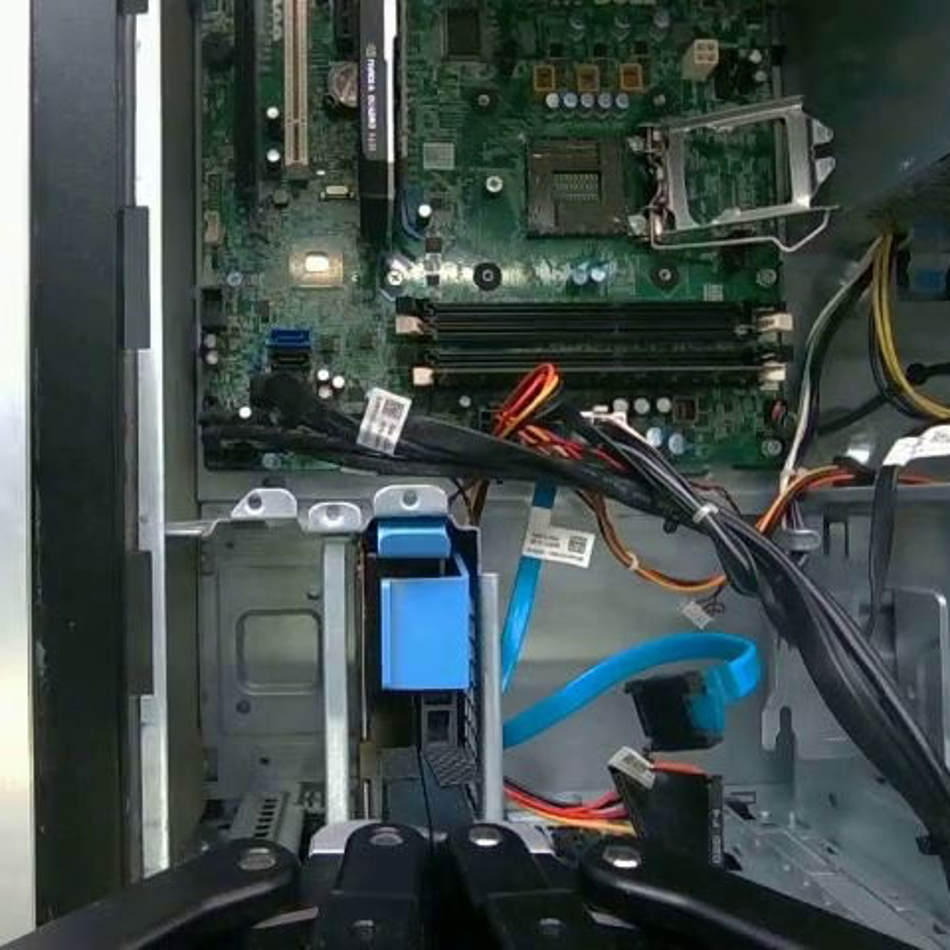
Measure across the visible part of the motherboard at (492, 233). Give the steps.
Actual size ≈ 22.8 cm
Edges: (200, 233), (757, 233)
Size in the image = 757 - 200 = 557 px
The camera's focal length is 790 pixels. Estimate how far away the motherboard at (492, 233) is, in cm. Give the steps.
Depth = focal length * actual size / size in the image = 790 * 22.8 / 557 = 32.3 cm
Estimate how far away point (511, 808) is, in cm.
24.0
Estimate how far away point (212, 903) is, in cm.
9.5
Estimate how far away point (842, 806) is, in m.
0.30
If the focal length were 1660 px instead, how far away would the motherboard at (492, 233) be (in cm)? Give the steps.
Depth = focal length * actual size / size in the image = 1660 * 22.8 / 557 = 67.9 cm
